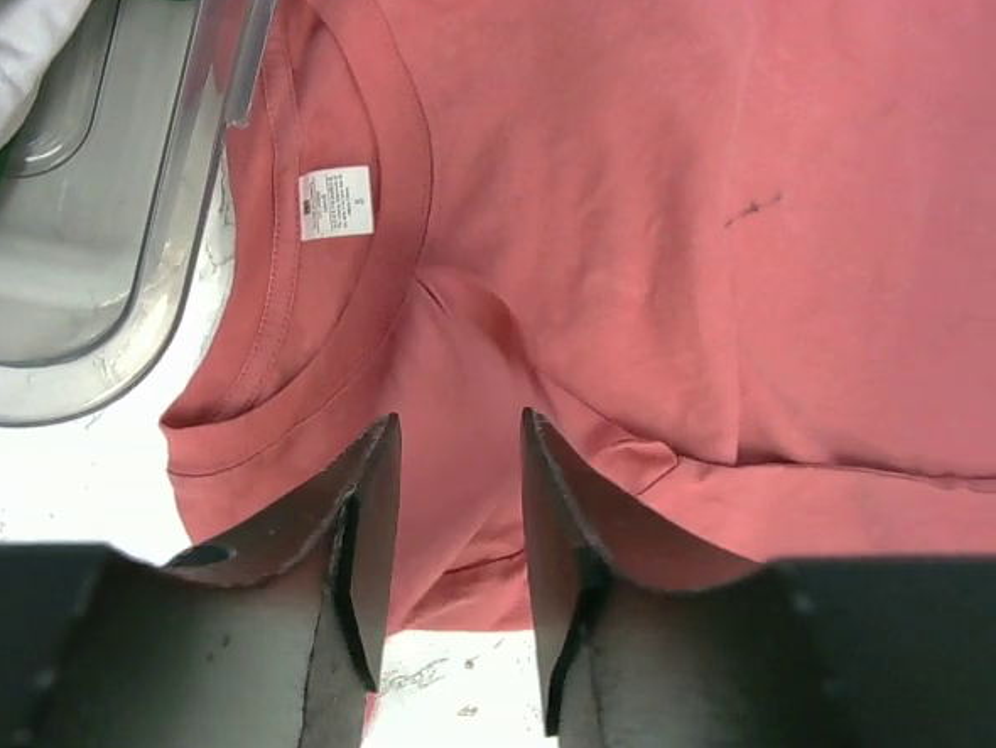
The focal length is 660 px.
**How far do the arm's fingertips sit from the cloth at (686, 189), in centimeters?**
20 cm

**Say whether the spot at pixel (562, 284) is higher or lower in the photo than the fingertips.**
higher

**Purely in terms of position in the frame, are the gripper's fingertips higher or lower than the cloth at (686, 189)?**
lower

